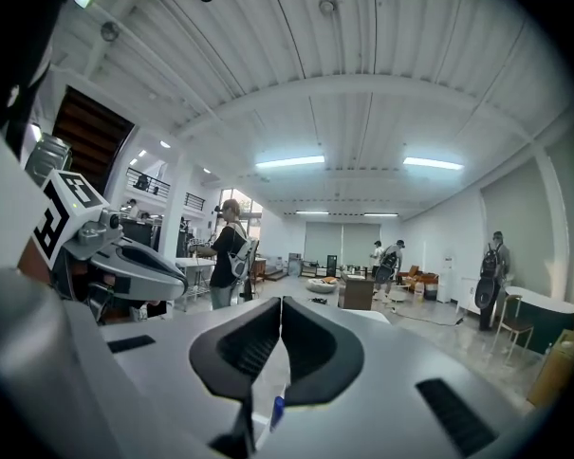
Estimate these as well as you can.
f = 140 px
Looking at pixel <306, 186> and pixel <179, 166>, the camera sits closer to pixel <179, 166>.
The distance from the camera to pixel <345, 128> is 5.8 feet.
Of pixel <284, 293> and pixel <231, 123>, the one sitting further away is pixel <284, 293>.
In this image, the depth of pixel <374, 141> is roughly 6.1 feet.
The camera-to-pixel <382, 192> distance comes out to 11.6 feet.
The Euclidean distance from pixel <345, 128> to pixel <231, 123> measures 5.7 feet.
